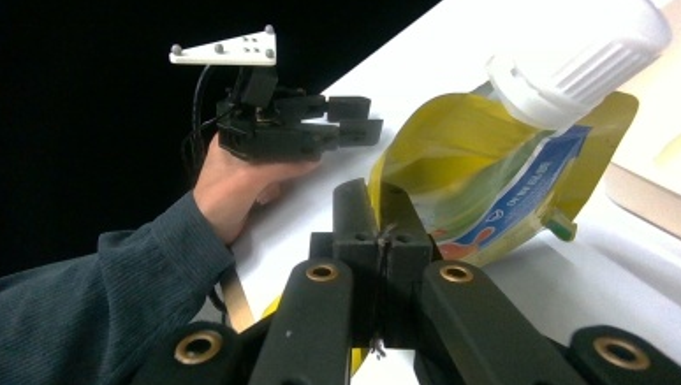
> Quick one: the point at x=25, y=308 or the point at x=650, y=329, which is farther out from the camera?
point at x=25, y=308
> Would you say the pouch at x=484, y=169 lies more than 310 millimetres from where the camera is? (Y/N)
N
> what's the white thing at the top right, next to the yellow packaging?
a white plastic cap
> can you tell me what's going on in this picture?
a black gripper is holding a yellow pouch over a white surface, while a hand in a dark sleeve holds another black gripper on the left.
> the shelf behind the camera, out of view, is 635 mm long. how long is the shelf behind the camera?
the shelf is 635 mm long.
> Find the distance between the point at x=395, y=64 and the camera. (Unit: millimeters) Roughly is fine. Digits only.
450
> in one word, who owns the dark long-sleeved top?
unknown
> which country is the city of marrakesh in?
marrakesh is in morocco.
